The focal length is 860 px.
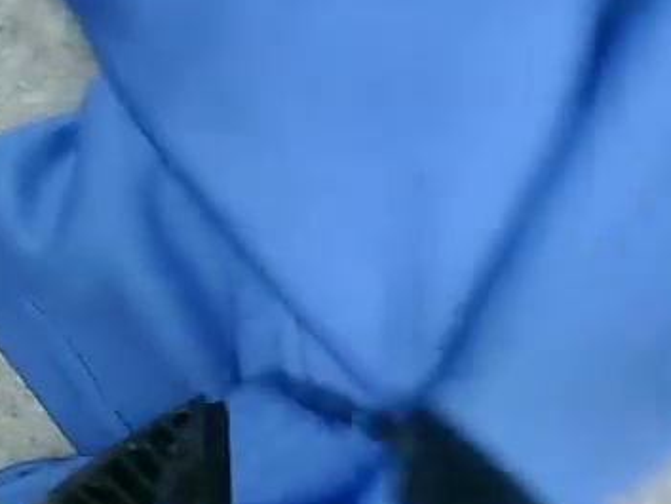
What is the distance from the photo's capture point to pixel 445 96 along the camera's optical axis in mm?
175

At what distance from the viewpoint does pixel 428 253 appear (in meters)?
0.189

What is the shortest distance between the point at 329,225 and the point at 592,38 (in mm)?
62

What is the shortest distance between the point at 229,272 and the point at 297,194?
2.5 centimetres

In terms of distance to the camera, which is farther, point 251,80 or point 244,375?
point 244,375

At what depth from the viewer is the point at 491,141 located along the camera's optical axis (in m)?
0.178

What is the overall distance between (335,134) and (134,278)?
0.056 meters

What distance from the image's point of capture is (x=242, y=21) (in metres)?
0.168

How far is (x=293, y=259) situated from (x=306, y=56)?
43mm

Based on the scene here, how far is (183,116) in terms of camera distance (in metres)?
0.175

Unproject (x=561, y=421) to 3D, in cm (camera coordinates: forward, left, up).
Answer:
(20.6, -5.3, -4.0)

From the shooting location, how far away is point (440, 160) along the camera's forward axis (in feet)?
0.591

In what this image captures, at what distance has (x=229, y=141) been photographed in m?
0.177

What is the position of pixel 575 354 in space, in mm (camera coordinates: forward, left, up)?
(203, -55, -24)

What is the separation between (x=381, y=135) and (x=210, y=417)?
74 millimetres

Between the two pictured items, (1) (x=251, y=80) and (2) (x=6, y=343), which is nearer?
(1) (x=251, y=80)

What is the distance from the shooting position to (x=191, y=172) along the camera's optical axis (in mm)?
180

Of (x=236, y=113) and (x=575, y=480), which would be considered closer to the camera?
(x=236, y=113)

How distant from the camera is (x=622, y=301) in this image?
198 mm

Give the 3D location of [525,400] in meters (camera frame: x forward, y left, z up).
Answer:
(0.204, -0.044, -0.035)

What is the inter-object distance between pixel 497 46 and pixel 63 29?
0.086 m
